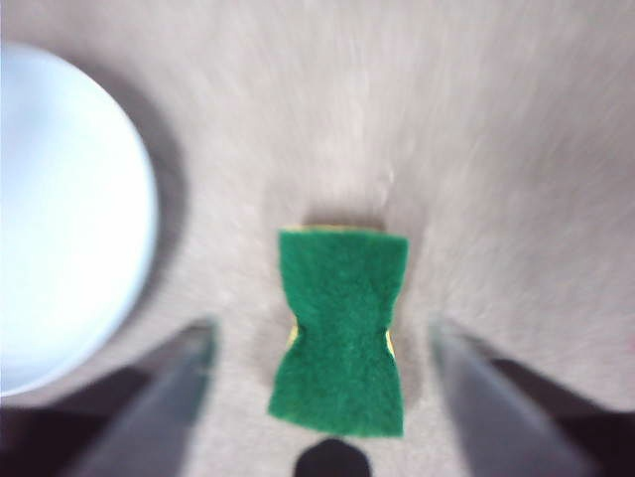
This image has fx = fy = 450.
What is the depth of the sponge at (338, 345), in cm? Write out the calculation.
Real span ≈ 10.0 cm
Edge pixels: (335, 435), (344, 227)
Span in the image = √((344 - 335)² + (435 - 227)²) = 208 px
Depth = focal length × real span / span in the image = 450 × 10.0 / 208 = 21.6 cm
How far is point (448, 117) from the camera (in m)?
0.26
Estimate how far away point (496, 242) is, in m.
0.25
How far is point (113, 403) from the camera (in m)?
0.08
